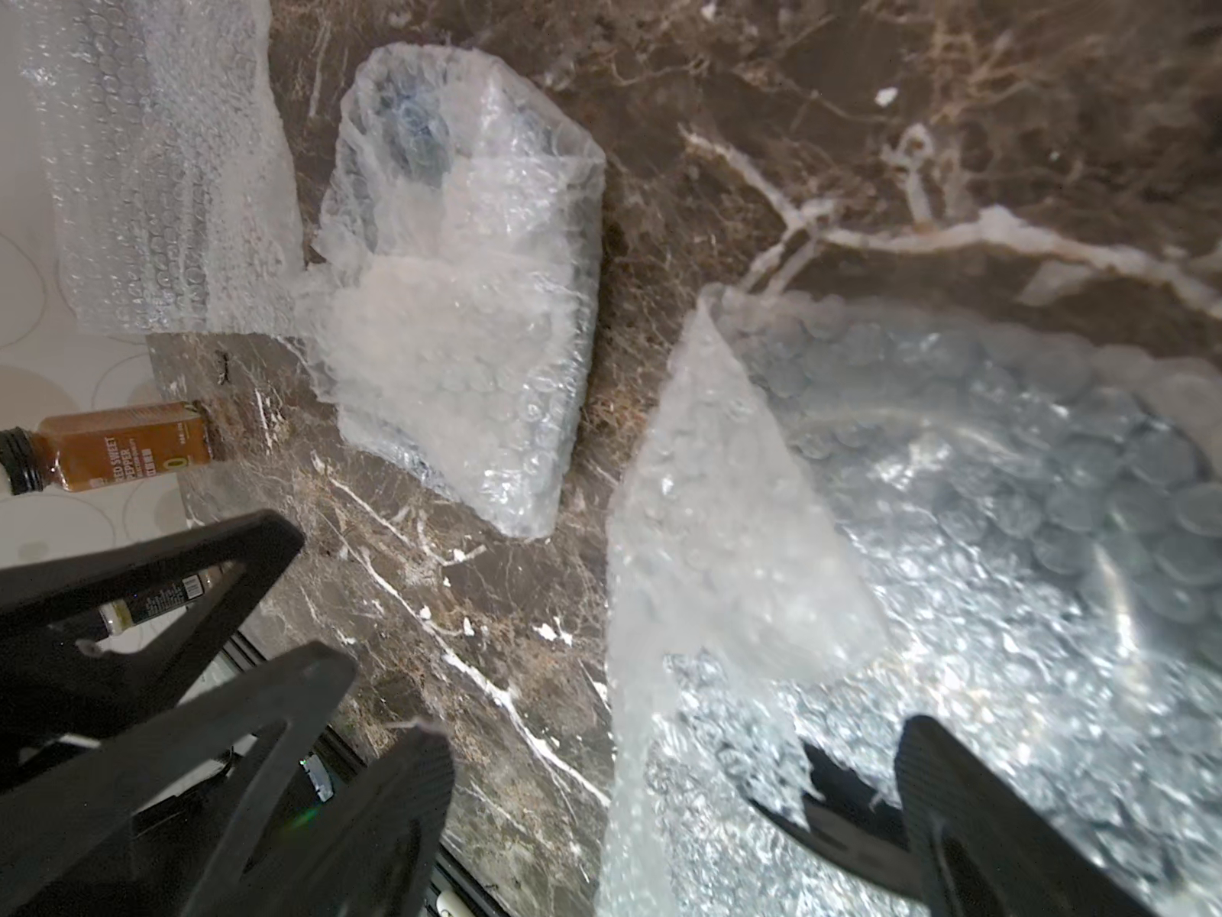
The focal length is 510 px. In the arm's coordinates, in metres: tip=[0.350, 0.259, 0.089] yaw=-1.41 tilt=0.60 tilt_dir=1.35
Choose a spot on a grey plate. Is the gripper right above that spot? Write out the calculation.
Grey plate: pixel (1054, 556)
Where the gripper would land: (812, 573)
Offset right in the image: about 0.056 m
Offset up in the image: about 0.026 m
Image right, in the arm's axes = (cos(yaw), sin(yaw)) = (cos(-1.41), sin(-1.41)) = (0.160, -0.987)
Image up, in the arm's axes = (-sin(yaw), cos(yaw)) = (0.987, 0.160)
Move = offset right * image right + offset up * image up = 0.056 * (0.160, -0.987) + 0.026 * (0.987, 0.160) = (0.035, -0.051) m
Target = tip + move = (0.350, 0.259) + (0.035, -0.051) = (0.385, 0.208) m
Length of the move = sqrt(0.035^2 + (-0.051)^2) = 0.062 m
Lined up (within 0.02 m)? 0.062 >= 0.02, so no
